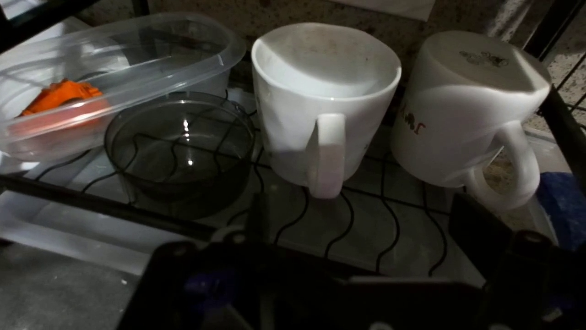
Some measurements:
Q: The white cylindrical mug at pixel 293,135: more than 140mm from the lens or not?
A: yes
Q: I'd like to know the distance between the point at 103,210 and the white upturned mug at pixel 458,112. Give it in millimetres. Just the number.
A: 251
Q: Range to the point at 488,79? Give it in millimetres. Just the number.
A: 235
